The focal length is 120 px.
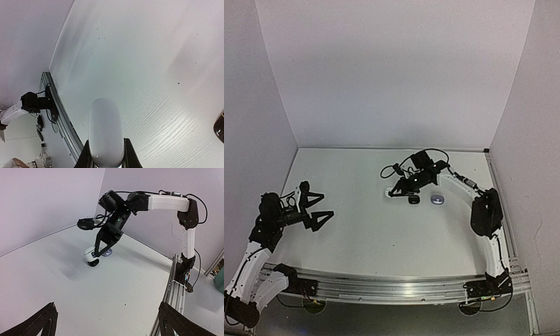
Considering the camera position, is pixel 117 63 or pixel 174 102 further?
pixel 117 63

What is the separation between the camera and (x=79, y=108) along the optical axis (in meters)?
0.395

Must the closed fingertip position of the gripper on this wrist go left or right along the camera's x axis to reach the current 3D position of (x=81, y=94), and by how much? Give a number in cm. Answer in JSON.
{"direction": "left", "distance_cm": 9.3}

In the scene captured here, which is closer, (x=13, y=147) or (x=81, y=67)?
(x=81, y=67)

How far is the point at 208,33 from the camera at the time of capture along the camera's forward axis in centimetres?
14.1

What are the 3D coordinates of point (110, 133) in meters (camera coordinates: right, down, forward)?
(0.001, 0.031, 0.071)

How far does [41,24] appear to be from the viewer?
0.456 meters

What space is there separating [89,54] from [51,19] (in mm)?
325

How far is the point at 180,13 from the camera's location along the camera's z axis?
173mm

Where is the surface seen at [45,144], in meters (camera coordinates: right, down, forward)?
(-0.479, 0.454, 0.738)

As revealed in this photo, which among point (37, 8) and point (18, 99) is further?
point (18, 99)

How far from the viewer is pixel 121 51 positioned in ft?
0.899

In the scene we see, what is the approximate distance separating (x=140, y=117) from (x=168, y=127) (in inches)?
2.49

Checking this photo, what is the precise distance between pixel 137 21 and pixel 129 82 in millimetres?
141

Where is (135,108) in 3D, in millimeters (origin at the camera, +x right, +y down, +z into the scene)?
(54, 51, 246)

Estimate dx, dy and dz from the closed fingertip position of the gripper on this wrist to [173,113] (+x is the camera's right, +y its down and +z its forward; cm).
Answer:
(11.4, -0.1, 9.6)

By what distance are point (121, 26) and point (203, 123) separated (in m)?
0.273

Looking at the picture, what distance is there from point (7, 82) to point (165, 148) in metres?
0.771

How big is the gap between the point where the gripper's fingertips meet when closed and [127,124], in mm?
174

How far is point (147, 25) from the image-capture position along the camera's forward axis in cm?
22.5

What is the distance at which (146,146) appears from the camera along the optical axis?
0.730 feet

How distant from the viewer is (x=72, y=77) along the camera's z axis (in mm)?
430

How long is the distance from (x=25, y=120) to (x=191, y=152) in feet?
5.998

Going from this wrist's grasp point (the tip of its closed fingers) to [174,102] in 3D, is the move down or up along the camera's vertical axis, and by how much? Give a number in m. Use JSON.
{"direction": "up", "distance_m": 0.021}

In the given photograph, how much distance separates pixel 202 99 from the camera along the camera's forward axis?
0.504ft

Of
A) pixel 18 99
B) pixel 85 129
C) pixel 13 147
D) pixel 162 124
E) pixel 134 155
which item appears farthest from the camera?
pixel 13 147

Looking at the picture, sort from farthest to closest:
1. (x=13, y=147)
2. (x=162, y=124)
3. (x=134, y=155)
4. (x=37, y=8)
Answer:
(x=13, y=147) → (x=37, y=8) → (x=162, y=124) → (x=134, y=155)
